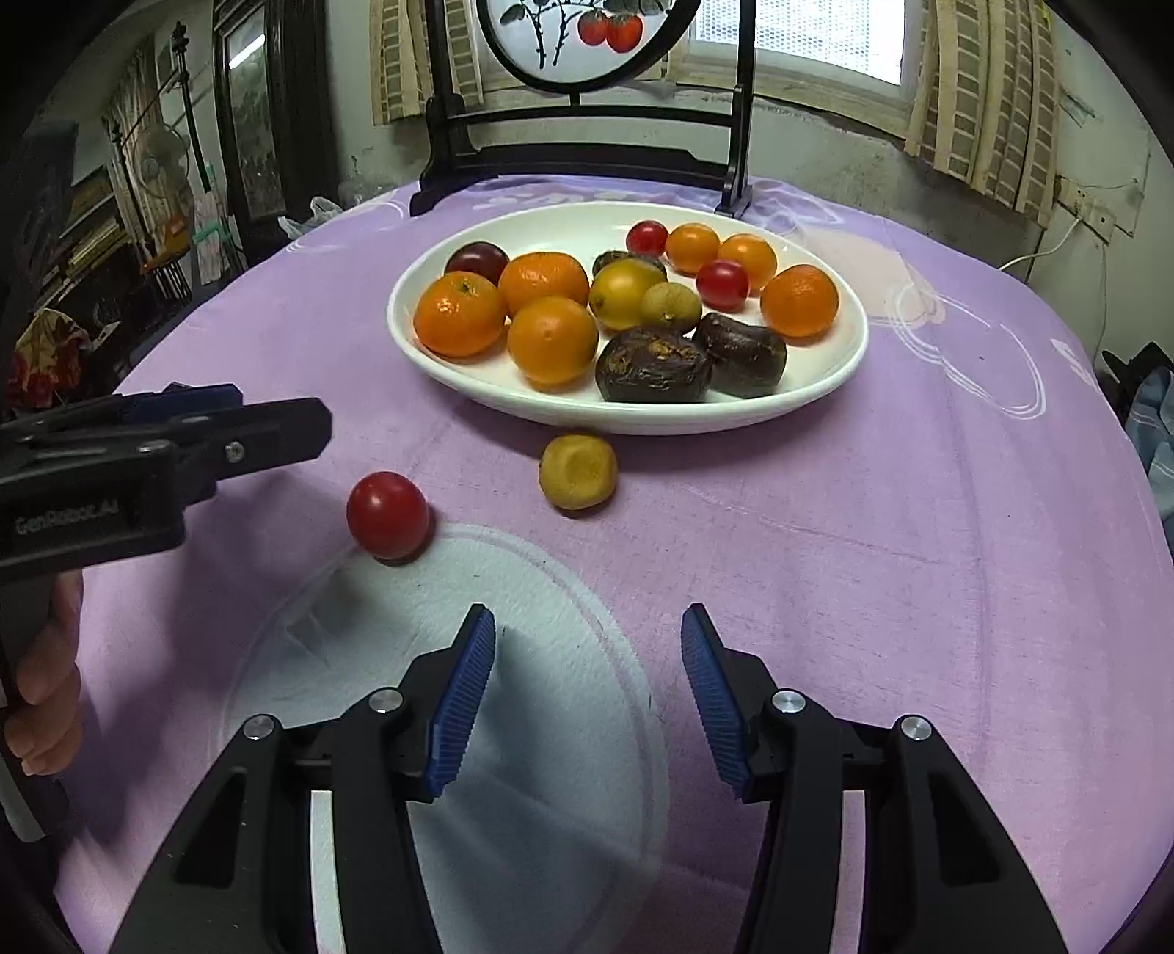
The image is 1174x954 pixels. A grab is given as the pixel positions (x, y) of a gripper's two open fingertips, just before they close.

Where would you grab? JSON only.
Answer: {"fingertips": [[342, 569], [451, 490]]}

